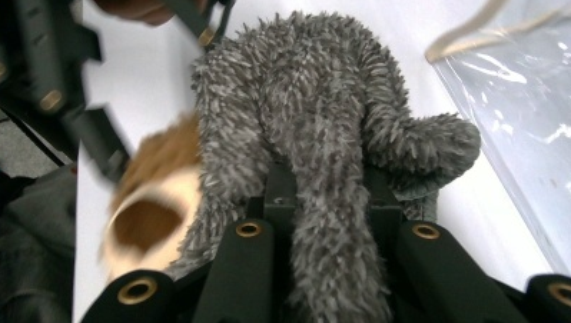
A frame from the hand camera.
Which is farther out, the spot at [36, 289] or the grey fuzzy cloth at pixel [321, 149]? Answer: the spot at [36, 289]
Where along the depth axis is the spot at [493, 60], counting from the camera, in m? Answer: 0.245m
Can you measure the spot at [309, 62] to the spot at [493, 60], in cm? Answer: 22.3cm
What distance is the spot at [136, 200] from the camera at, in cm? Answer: 13.3cm
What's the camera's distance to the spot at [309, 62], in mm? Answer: 97mm
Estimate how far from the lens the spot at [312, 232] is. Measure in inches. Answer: 2.7in
